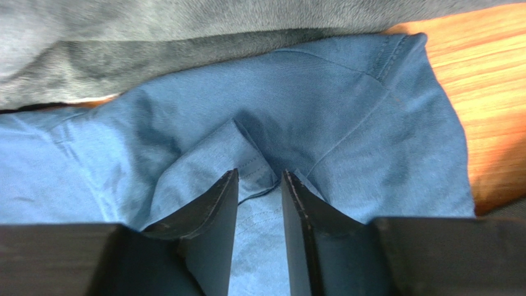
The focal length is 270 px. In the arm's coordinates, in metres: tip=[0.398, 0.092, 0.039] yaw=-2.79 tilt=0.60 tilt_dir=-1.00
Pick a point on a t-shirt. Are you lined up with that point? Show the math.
T-shirt: at (309, 105)
Where the gripper would land if lowered straight down: (259, 174)
Gap right in the image ≈ 0.026 m
Gap up in the image ≈ 0.039 m
Image right, in the arm's axes = (cos(yaw), sin(yaw)) = (cos(-2.79), sin(-2.79)) = (-0.939, -0.344)
Image up, in the arm's axes = (-sin(yaw), cos(yaw)) = (0.344, -0.939)
Move = gap right × image right + gap up × image up = 0.026 × (-0.939, -0.344) + 0.039 × (0.344, -0.939) = (-0.011, -0.046) m
New position = tip + move = (0.398, 0.092) + (-0.011, -0.046) = (0.387, 0.046) m
Length of the move = √((-0.011)² + (-0.046)²) = 0.047 m
Lined up (within 0.02 m)? 0.047 ≥ 0.02, so no
